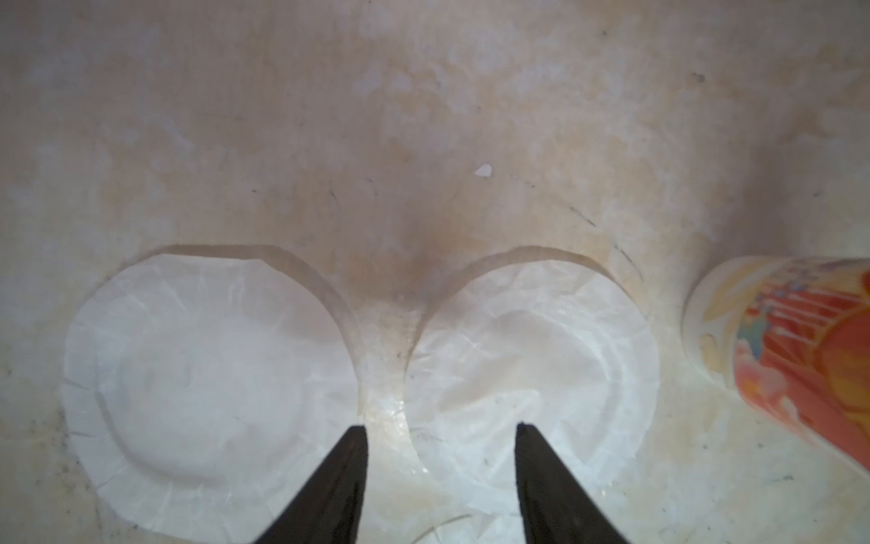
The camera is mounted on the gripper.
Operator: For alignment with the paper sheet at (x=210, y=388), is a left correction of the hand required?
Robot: Yes.
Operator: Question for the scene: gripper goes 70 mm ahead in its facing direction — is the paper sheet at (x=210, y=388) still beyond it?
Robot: No.
